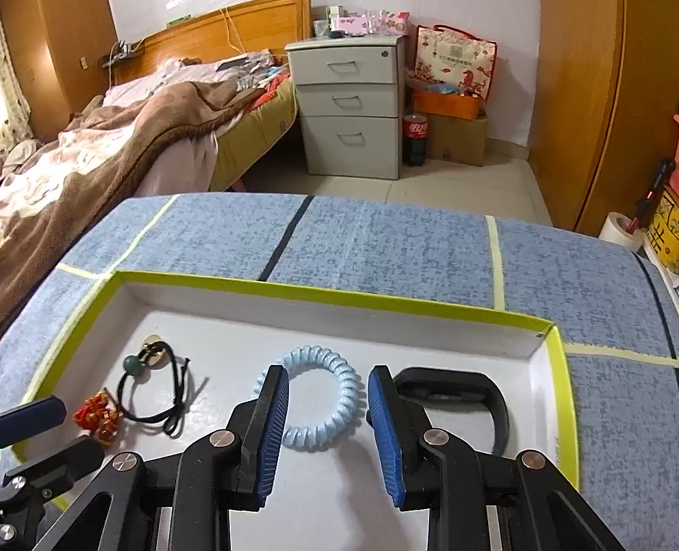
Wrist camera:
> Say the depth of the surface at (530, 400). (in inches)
5.6 inches.
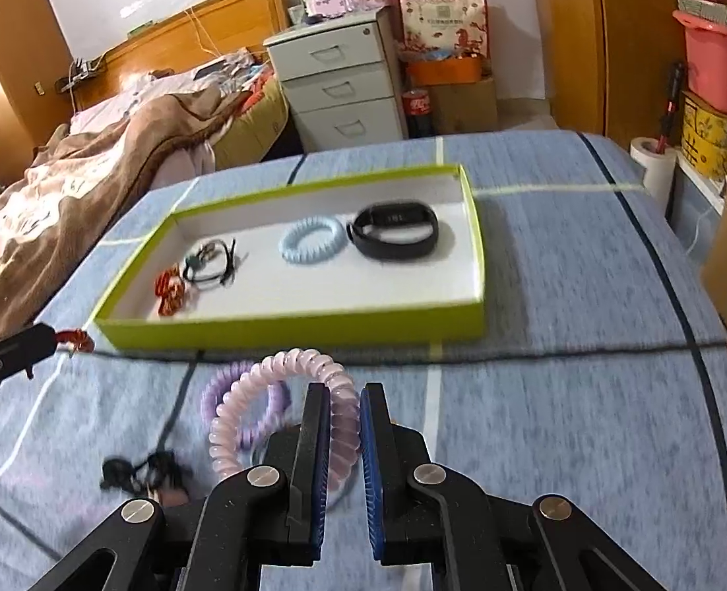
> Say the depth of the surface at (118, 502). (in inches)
7.2 inches.
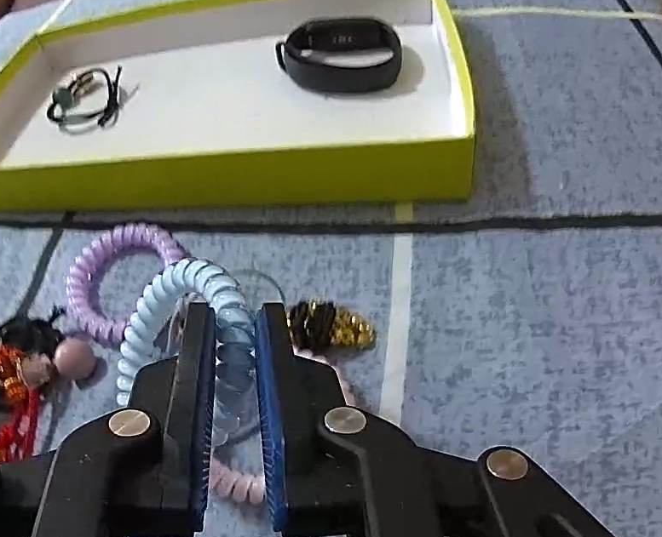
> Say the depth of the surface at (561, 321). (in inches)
6.6 inches.
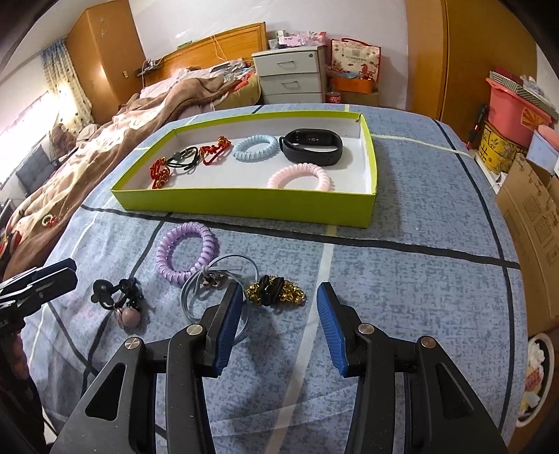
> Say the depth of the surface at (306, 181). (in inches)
7.4 inches.
